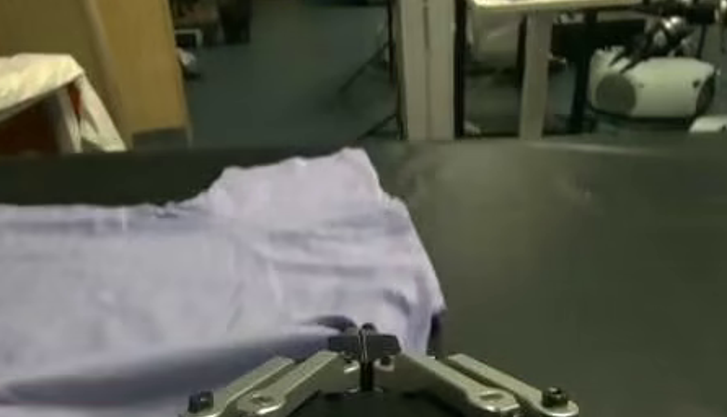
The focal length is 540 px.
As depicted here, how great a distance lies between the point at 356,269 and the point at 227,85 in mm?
3492

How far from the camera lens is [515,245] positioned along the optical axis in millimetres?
408

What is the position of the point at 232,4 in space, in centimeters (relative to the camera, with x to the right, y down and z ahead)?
(-118.7, -184.2, 478.1)

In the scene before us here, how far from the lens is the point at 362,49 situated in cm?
418.0

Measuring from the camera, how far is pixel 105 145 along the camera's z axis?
1.25m

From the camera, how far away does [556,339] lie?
1.060 ft

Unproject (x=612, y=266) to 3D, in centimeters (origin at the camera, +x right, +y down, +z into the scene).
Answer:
(17.2, 4.0, 38.0)

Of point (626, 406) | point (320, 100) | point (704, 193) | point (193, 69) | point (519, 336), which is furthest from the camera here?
point (193, 69)

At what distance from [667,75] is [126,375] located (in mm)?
2687

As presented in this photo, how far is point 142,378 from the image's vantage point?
11.53 inches

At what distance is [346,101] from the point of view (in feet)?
10.33

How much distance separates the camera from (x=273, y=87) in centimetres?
351.8

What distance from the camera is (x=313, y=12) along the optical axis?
5.70 m

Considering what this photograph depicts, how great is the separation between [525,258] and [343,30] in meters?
4.72

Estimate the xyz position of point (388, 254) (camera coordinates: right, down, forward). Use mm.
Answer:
(18, 35, 404)

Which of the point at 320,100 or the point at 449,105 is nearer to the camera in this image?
the point at 449,105

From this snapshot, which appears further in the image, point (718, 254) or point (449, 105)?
point (449, 105)

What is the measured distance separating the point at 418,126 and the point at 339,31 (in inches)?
147.34

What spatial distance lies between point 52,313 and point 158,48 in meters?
2.43

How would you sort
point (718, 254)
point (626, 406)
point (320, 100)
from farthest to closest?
1. point (320, 100)
2. point (718, 254)
3. point (626, 406)

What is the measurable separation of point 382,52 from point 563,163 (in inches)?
131.02

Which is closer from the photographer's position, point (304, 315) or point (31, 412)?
point (31, 412)

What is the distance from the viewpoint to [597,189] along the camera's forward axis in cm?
47.1
